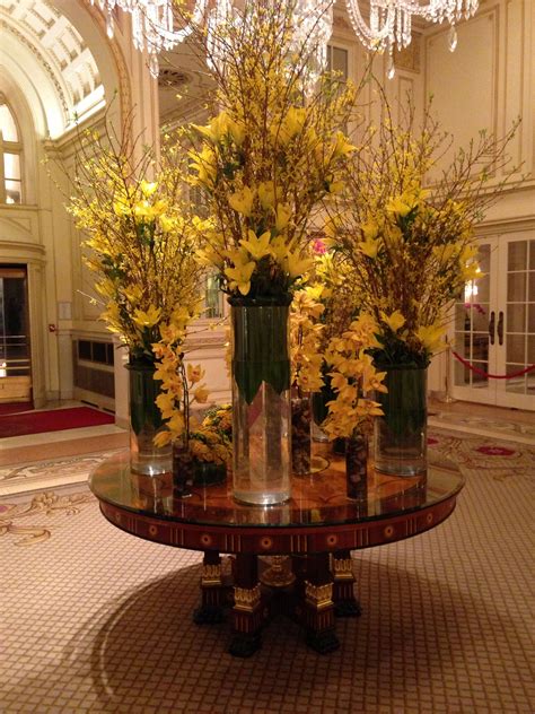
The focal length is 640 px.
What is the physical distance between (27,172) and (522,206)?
6.45 metres

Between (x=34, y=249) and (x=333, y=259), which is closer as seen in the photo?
(x=333, y=259)

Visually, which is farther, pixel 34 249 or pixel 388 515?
pixel 34 249

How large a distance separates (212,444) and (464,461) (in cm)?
344

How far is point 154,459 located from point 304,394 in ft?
2.02

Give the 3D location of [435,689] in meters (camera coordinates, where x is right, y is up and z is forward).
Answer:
(0.54, -1.07, 2.06)

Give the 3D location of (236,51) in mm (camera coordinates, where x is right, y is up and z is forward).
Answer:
(-87, 860, 1804)

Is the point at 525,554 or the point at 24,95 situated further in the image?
the point at 24,95

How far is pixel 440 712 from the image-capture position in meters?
1.95

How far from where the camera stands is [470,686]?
2.08 metres

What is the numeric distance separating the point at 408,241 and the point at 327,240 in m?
0.40

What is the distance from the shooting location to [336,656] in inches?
88.4

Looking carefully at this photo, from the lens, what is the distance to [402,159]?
2178 mm

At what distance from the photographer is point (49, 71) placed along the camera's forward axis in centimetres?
830

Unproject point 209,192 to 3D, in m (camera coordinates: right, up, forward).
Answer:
(-0.17, 0.49, 1.91)

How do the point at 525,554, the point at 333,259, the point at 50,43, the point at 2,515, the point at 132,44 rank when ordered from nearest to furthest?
the point at 333,259, the point at 525,554, the point at 2,515, the point at 132,44, the point at 50,43

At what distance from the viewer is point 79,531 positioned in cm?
362

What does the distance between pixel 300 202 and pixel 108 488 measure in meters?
1.13

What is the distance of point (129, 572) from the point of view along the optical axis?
304 centimetres

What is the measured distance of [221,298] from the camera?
7.25 m

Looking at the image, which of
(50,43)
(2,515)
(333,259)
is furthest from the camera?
(50,43)

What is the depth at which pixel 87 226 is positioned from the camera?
94.3 inches

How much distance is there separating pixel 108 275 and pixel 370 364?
100cm
